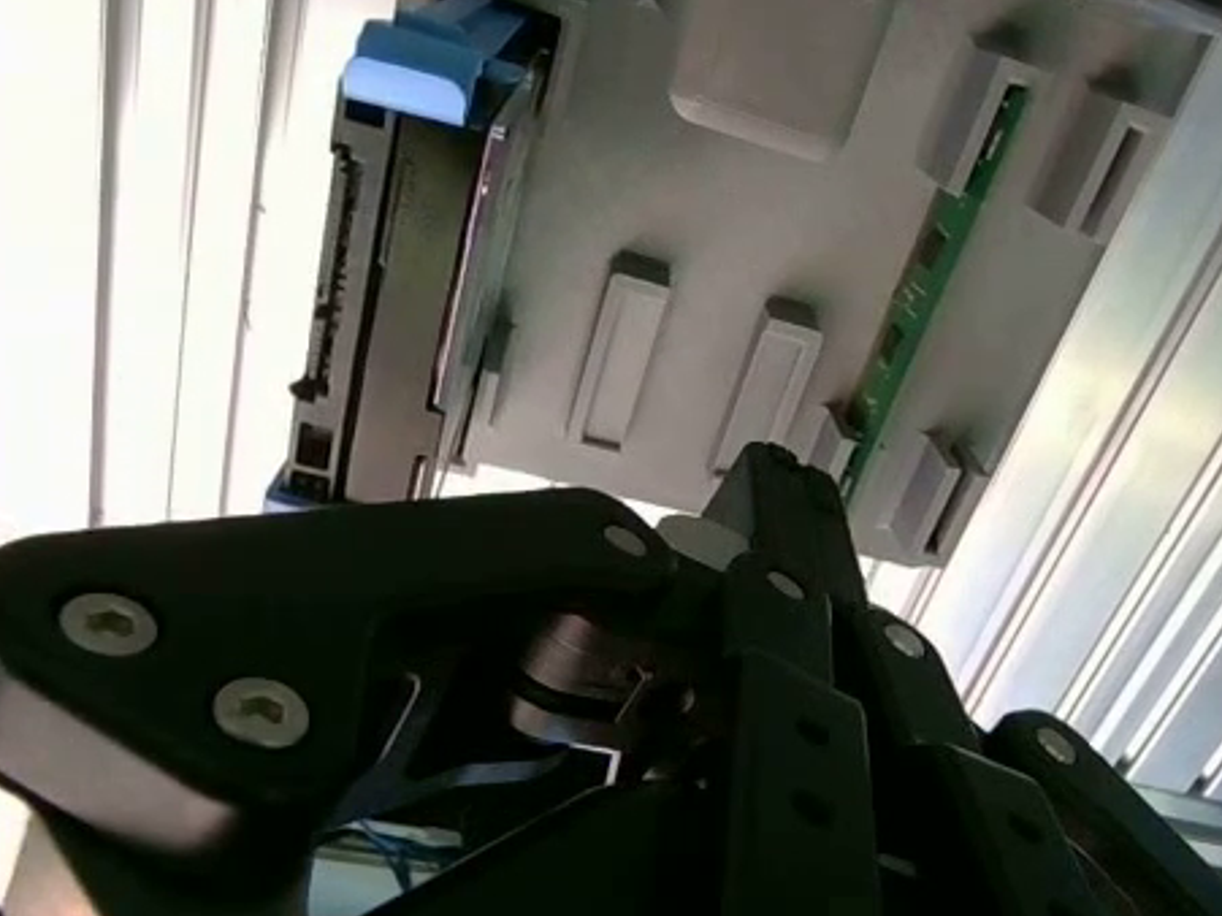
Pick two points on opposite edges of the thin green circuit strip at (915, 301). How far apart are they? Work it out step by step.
Actual size ≈ 10.2 cm
Endpoints: (857, 433), (1009, 88)
Apparent size = √((1009 - 857)² + (433 - 88)²) = 377 px
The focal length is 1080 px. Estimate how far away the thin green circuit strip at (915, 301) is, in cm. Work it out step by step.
Distance = focal length · actual size / apparent size = 1080 · 10.2 / 377 = 29.2 cm
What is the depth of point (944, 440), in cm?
34.6
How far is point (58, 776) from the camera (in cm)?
7.2
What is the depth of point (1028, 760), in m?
0.12
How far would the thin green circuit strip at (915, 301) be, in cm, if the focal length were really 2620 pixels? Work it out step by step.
Distance = focal length · actual size / apparent size = 2620 · 10.2 / 377 = 70.9 cm
